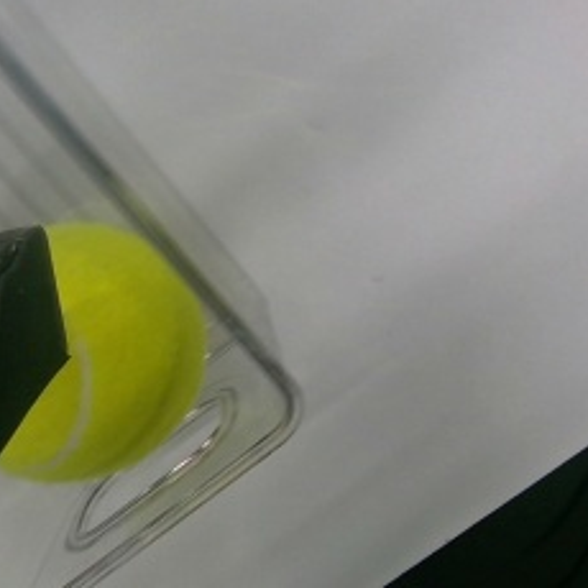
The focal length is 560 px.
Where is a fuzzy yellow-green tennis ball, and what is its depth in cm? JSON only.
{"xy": [113, 402], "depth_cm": 12.2}
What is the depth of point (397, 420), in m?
0.210
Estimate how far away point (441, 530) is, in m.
0.227
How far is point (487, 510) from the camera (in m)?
0.227
